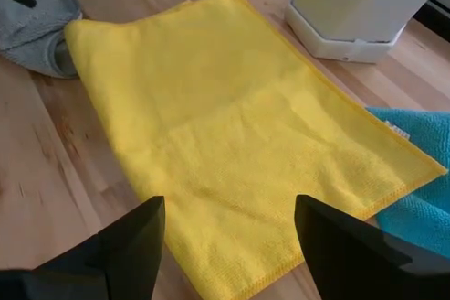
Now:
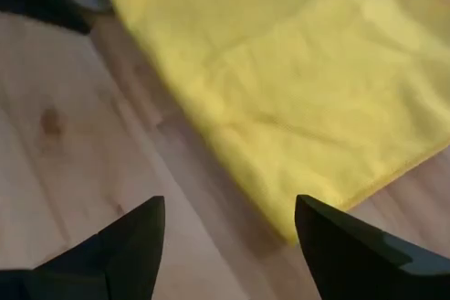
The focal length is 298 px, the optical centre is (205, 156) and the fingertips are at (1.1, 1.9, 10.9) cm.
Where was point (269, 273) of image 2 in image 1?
out of view
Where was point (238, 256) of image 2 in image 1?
out of view
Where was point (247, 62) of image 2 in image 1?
[191, 140]
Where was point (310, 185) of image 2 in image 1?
[237, 259]
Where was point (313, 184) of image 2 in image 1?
[240, 258]
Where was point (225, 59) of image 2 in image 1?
[171, 136]
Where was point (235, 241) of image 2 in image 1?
out of view
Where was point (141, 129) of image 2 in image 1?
[85, 193]
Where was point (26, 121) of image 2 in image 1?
out of view
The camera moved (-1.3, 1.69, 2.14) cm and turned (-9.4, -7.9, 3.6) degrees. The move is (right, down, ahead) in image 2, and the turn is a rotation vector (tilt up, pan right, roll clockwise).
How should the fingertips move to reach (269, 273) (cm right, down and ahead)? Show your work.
In image 1: out of view, so can't triangulate
Estimated depth ≈ 19.4 cm
Right of the camera = (x − centre x) × depth / focal length = (269 − 205) × 19.4 / 298 = 4.2 cm
Down from the camera = (y − centre y) × depth / focal length = (273 − 156) × 19.4 / 298 = 7.6 cm
Offset = (right, down, depth) − fingertips = (4.2, 7.6, 19.4) − (1.1, 1.9, 10.9) = (3.1, 5.7, 8.5) cm
Between the fingers? no
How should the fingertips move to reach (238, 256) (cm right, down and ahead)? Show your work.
In image 1: out of view, so can't triangulate
Estimated depth ≈ 19.9 cm
Right of the camera = (x − centre x) × depth / focal length = (238 − 205) × 19.9 / 298 = 2.2 cm
Down from the camera = (y − centre y) × depth / focal length = (256 − 156) × 19.9 / 298 = 6.7 cm
Offset = (right, down, depth) − fingertips = (2.2, 6.7, 19.9) − (1.1, 1.9, 10.9) = (1.1, 4.8, 9.0) cm
Between the fingers? no
